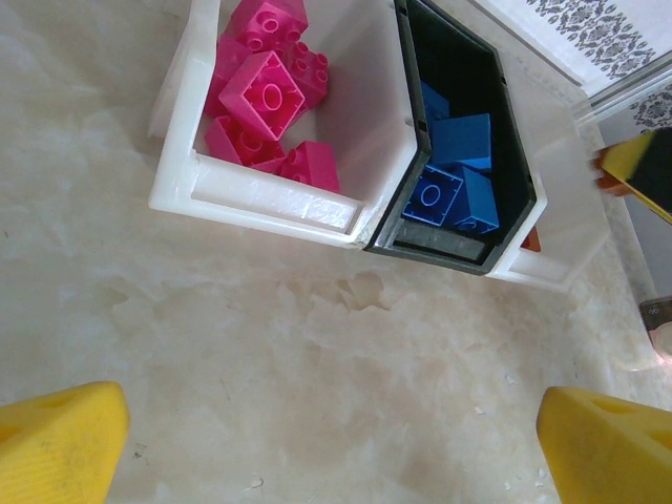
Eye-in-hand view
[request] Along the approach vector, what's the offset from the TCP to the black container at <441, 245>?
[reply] 18.3 cm
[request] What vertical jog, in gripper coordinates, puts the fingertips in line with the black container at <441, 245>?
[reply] 4.3 cm down
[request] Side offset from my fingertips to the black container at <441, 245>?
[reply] 7.3 cm right
